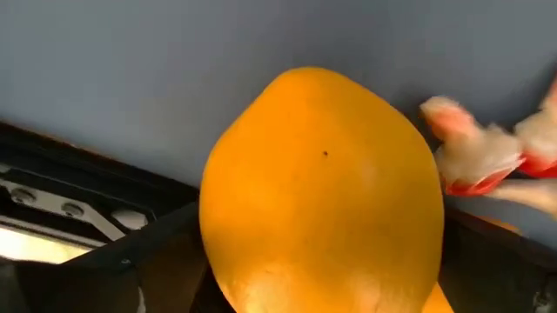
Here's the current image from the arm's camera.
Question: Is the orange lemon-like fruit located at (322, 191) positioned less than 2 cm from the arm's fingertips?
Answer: no

